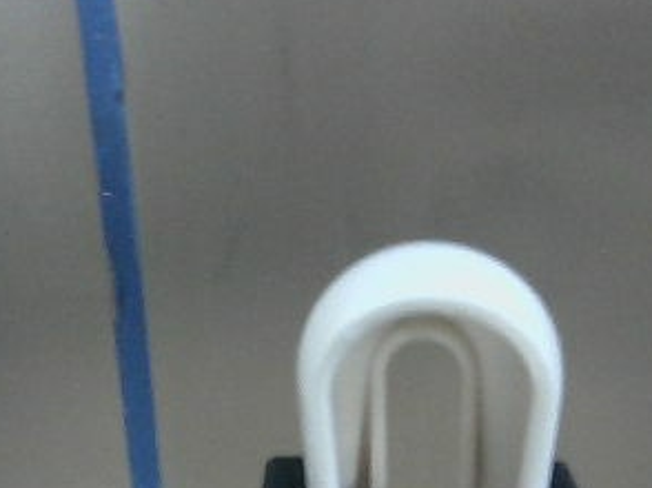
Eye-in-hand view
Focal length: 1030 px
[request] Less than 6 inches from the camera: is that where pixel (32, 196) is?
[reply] no
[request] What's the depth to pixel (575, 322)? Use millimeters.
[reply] 288 millimeters
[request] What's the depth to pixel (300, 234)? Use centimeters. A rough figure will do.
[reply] 29 centimeters
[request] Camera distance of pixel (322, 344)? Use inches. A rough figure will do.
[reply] 5 inches
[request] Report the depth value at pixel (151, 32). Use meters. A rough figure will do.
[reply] 0.27 meters
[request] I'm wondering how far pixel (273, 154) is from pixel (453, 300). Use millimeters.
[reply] 163 millimeters
